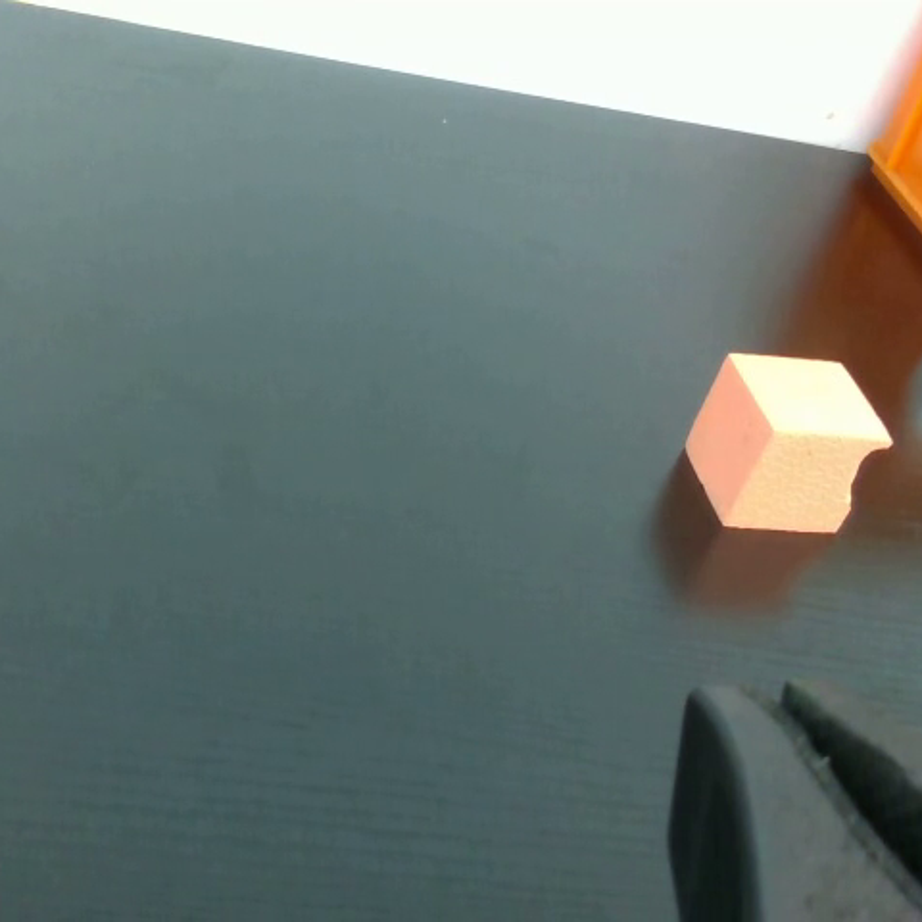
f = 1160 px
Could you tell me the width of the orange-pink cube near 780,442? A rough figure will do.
About 5 cm.
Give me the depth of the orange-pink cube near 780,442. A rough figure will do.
About 32 cm.
